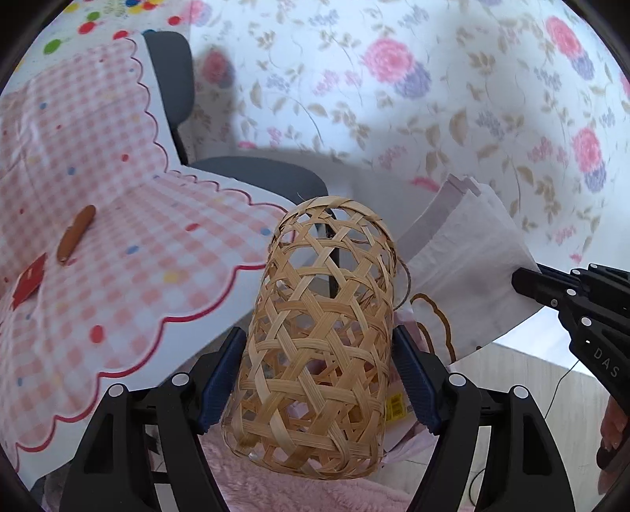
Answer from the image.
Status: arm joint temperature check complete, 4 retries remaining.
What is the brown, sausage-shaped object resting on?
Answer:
The pink and white checked cloth.
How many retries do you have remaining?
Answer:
I have 4 retries remaining.
From the camera's point of view, is the tall woven bamboo basket at pixel (x=319, y=339) or the spot at pixel (x=206, y=272) farther away?
Answer:
the spot at pixel (x=206, y=272)
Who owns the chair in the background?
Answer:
Can't tell from the photo.
The spot at pixel (x=233, y=334) is how far from the camera?
Answer:
3.8 inches
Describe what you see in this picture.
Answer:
A gripper holds a woven basket near a table with a pink checked, scalloped-edge cloth, with a dark chair, floral-patterned fabric or wallpaper and another gripper holding a pale bag nearby.
Now determine: the spot at pixel (x=385, y=308) or the spot at pixel (x=236, y=413), which is farther from the camera?
Answer:
the spot at pixel (x=385, y=308)
